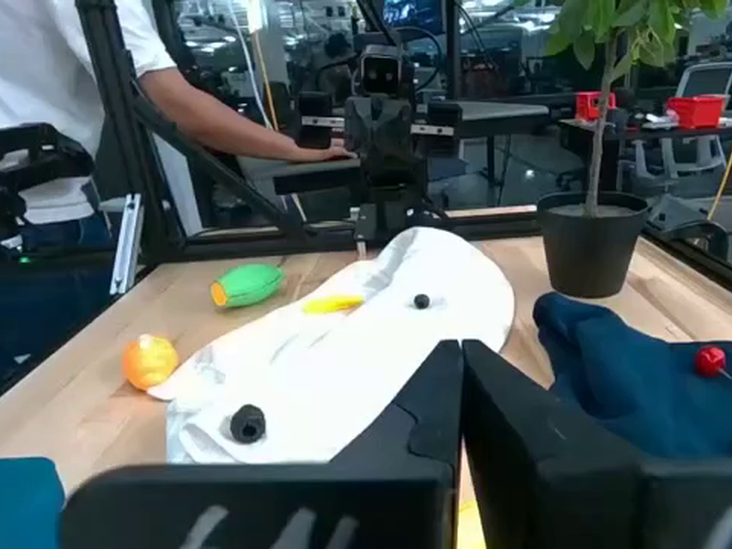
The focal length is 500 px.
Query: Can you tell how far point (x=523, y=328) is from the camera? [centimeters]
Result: 47.9
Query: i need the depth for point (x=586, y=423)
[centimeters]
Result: 6.5
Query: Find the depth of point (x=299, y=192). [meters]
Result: 1.161
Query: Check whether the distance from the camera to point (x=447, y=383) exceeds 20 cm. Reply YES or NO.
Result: NO
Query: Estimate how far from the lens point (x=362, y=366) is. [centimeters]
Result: 40.4
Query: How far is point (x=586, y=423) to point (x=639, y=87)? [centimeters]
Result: 314.2
